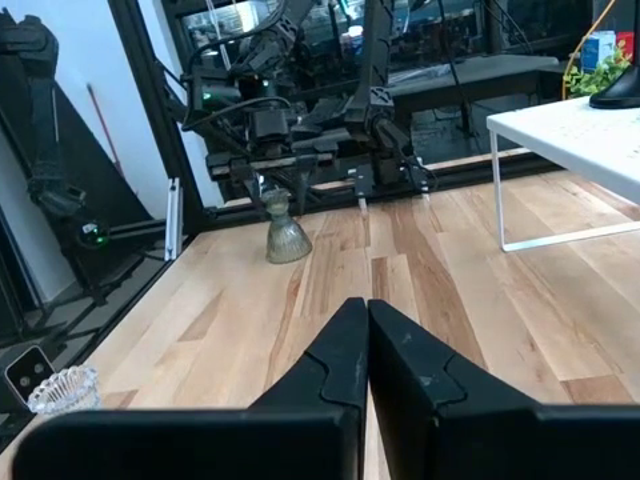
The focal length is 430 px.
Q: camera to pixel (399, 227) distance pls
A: Pixel (399, 227) sits 63.3 cm from the camera.
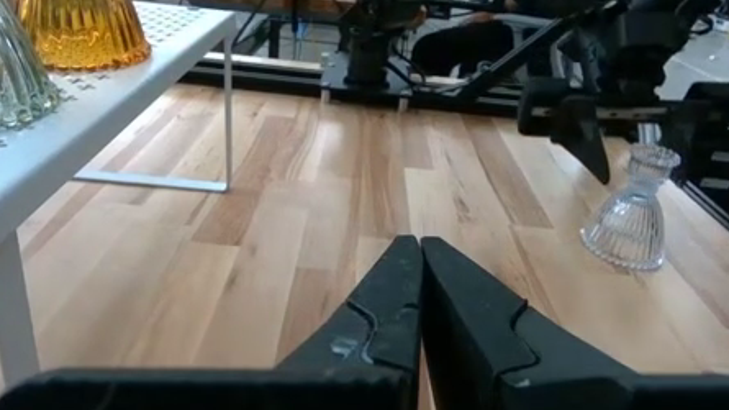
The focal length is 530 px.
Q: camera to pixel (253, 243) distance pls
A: Pixel (253, 243) sits 39.1 cm from the camera.
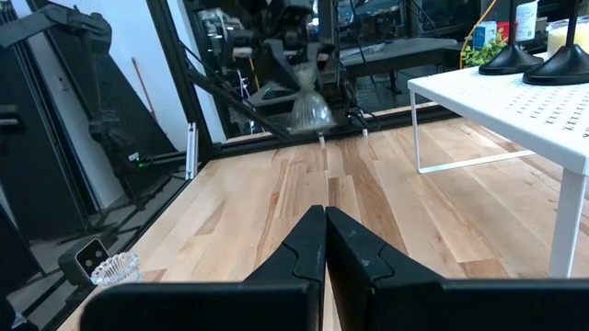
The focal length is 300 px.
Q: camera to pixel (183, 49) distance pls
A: Pixel (183, 49) sits 69.3 cm from the camera.
